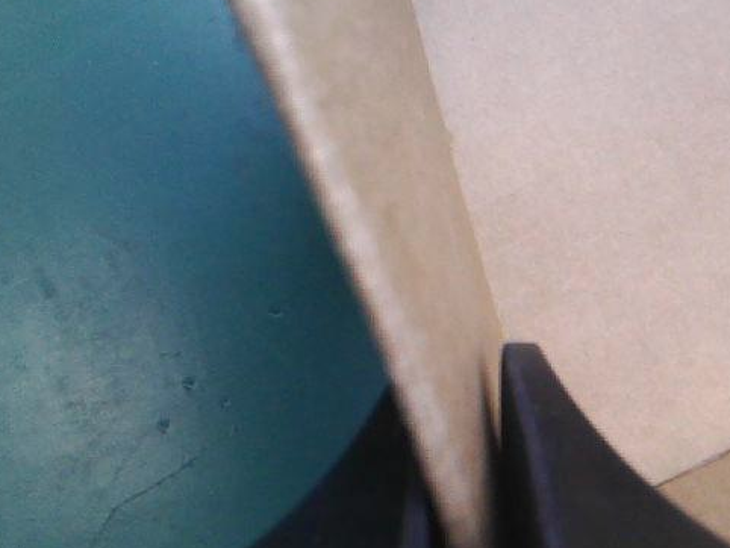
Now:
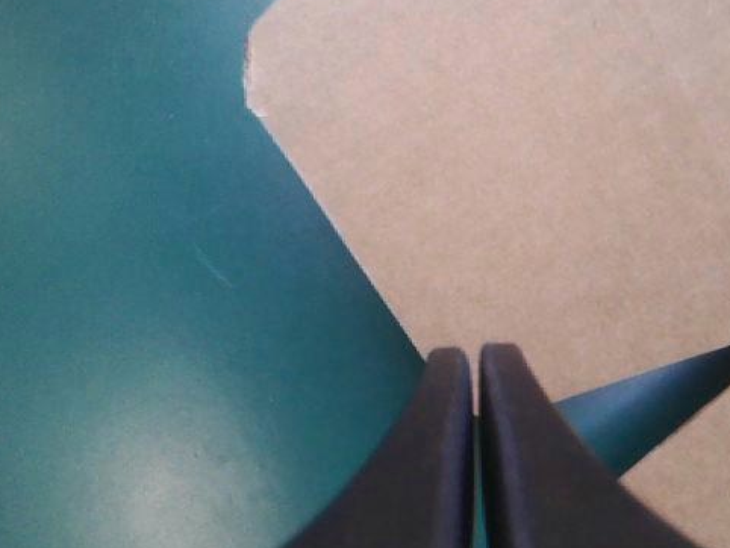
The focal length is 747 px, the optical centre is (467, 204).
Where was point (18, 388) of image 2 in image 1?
out of view
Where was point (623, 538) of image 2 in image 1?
on the gripper
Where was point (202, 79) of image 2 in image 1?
out of view
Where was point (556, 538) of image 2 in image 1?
on the gripper
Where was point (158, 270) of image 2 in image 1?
out of view
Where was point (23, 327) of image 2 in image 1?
out of view
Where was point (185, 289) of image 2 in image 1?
out of view
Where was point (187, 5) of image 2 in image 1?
out of view
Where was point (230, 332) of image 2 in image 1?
out of view
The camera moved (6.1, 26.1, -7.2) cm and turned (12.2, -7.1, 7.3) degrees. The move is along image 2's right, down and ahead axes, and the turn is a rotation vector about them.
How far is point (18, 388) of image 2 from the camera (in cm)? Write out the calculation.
Same point in image 1: out of view, so can't triangulate
Depth ≈ 24.8 cm
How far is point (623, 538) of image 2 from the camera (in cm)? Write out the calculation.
Same point in image 1: it moves with the camera, so can't triangulate
Depth ≈ 6.7 cm
